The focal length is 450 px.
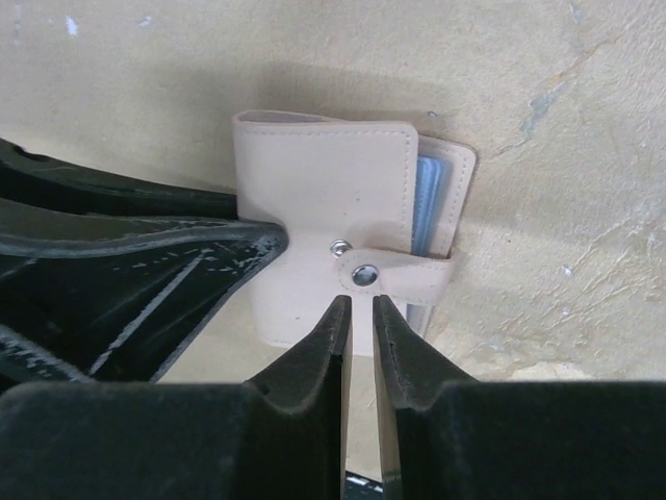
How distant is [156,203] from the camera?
0.523 ft

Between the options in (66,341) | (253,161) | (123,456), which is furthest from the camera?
(253,161)

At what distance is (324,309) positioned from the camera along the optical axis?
0.198m

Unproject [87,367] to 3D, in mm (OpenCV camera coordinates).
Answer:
(-72, 35, 138)

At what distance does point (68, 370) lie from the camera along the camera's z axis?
131mm

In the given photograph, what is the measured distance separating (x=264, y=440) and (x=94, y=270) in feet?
0.357

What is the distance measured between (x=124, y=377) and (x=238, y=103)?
4.32 inches

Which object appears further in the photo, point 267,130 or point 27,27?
point 27,27

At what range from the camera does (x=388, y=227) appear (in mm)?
169

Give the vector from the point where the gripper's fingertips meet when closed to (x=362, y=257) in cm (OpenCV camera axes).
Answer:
(0.2, -1.5, 2.6)

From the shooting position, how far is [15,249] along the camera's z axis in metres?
0.106

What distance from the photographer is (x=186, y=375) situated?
288 mm

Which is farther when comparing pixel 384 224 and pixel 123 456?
pixel 384 224

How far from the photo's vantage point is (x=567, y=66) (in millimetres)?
138

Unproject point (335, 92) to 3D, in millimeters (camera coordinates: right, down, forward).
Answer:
(1, -58, 168)

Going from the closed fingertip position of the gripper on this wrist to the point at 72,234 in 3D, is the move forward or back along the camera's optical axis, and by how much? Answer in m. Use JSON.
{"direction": "back", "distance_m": 0.030}

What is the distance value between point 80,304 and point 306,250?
79 millimetres

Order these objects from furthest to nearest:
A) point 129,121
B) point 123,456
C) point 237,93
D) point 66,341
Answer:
point 129,121, point 237,93, point 66,341, point 123,456

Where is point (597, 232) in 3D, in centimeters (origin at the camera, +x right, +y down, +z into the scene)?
(9.7, -0.6, 15.8)

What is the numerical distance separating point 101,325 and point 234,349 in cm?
12.2

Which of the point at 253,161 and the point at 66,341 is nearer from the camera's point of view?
the point at 66,341

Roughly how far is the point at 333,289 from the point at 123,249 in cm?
8.7

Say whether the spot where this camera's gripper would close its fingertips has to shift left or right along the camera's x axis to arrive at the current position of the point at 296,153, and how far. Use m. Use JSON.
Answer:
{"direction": "left", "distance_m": 0.022}

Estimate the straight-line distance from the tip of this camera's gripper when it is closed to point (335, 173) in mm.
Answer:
46

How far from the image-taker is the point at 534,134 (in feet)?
0.494

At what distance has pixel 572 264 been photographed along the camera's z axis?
167mm

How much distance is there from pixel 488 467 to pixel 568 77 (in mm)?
144
